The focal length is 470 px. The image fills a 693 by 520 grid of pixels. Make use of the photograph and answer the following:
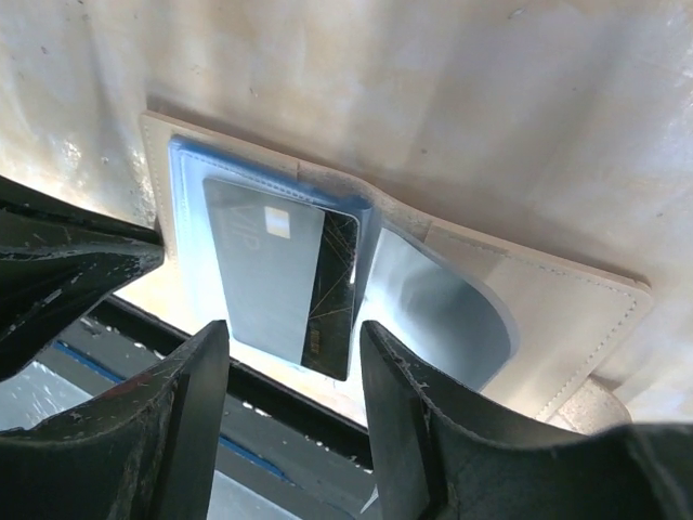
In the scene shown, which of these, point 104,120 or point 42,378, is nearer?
point 104,120

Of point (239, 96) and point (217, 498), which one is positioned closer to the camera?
point (239, 96)

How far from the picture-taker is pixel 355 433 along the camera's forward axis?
9.86 inches

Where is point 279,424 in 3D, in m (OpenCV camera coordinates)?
(-0.038, 0.093, 0.263)

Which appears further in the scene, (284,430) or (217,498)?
(217,498)

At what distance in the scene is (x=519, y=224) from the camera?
0.421 feet

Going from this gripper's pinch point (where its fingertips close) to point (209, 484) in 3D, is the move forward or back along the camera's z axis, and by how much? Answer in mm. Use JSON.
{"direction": "back", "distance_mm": 31}

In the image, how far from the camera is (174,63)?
13.8 cm

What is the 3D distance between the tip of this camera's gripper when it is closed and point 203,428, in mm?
47

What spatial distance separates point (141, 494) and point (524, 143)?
0.107 metres

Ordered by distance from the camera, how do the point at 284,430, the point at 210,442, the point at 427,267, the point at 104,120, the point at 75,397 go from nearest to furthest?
the point at 210,442
the point at 427,267
the point at 104,120
the point at 284,430
the point at 75,397

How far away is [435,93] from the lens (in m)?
0.115

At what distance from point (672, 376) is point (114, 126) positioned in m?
0.198

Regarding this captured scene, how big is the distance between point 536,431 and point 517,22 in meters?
0.080

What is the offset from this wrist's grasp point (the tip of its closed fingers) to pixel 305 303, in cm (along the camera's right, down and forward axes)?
(0.2, -0.6, 1.9)

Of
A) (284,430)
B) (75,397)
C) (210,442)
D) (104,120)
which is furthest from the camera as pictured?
(75,397)

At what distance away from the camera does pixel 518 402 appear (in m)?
0.173

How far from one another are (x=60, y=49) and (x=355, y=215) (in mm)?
118

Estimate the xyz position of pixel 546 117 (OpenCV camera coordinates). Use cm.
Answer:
(4.5, -3.2, 10.9)

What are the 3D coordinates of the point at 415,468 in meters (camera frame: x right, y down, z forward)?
(0.012, 0.037, 0.084)

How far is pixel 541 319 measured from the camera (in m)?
0.145

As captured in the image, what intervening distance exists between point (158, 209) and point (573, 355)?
156 mm

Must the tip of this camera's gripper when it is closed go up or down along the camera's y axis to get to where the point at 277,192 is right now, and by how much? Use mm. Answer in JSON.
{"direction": "up", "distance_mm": 42}

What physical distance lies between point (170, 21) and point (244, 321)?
111mm

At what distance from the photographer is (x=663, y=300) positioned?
126mm

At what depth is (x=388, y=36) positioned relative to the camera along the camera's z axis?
11.1 cm

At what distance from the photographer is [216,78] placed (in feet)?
0.445
